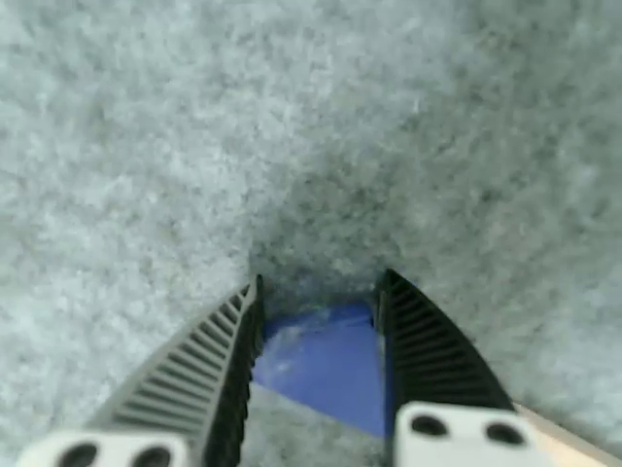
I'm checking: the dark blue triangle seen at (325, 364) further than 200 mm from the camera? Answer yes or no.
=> no
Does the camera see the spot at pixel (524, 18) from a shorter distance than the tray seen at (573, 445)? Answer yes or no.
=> yes
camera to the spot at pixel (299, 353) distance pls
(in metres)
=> Depth: 0.119 m.
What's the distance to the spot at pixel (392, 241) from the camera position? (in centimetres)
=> Estimated at 10.7 cm.
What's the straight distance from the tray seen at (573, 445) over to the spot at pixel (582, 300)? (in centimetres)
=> Straight line: 5.1 cm.
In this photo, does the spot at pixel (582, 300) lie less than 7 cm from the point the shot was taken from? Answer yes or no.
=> no
